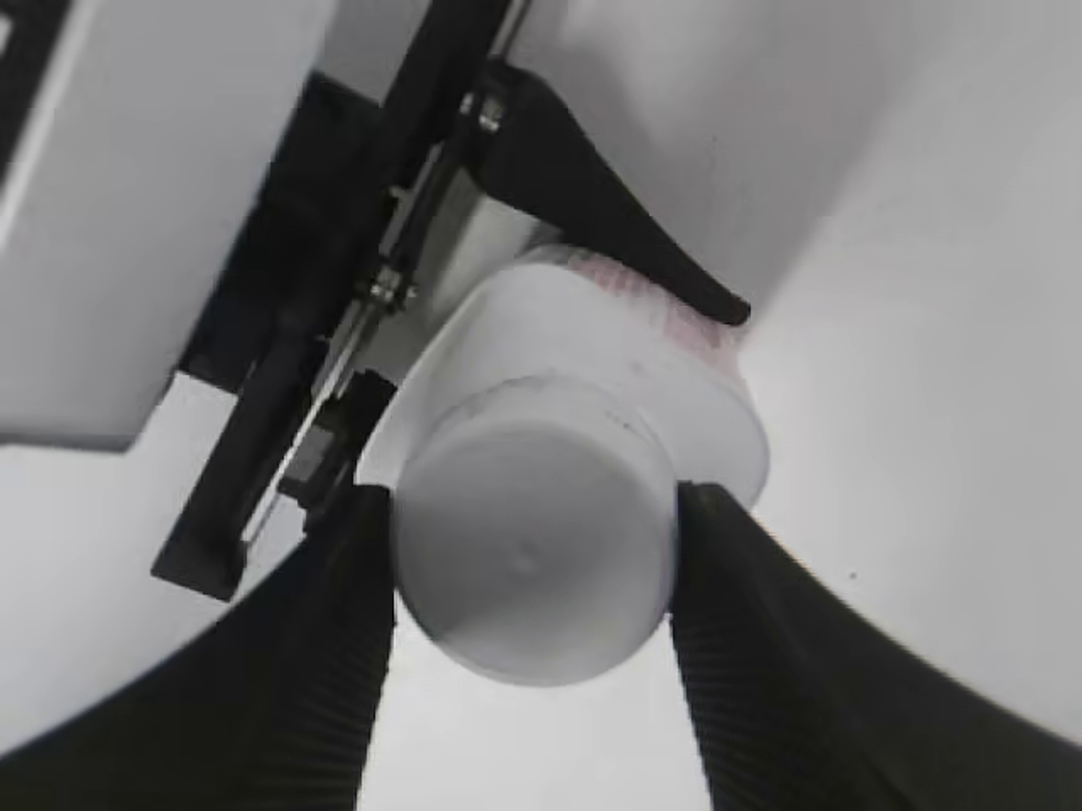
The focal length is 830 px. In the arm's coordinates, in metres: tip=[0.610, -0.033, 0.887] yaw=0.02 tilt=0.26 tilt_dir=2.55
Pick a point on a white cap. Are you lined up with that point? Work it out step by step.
White cap: at (528, 549)
Spot straight below the gripper: (537, 548)
Offset right in the picture: about 0.002 m
Offset up in the picture: about 0.007 m
Picture right, in the arm's axes = (cos(yaw), sin(yaw)) = (cos(0.02), sin(0.02)) = (1.000, 0.020)
Picture up, in the arm's axes = (-sin(yaw), cos(yaw)) = (-0.020, 1.000)
Move = offset right * picture right + offset up * picture up = 0.002 * (1.000, 0.020) + 0.007 * (-0.020, 1.000) = (0.002, 0.007) m
Goal = tip + move = (0.610, -0.033) + (0.002, 0.007) = (0.612, -0.026) m
Length of the move = sqrt(0.002^2 + 0.007^2) = 0.007 m
Lined up (within 0.02 m)? 0.007 < 0.02, so yes
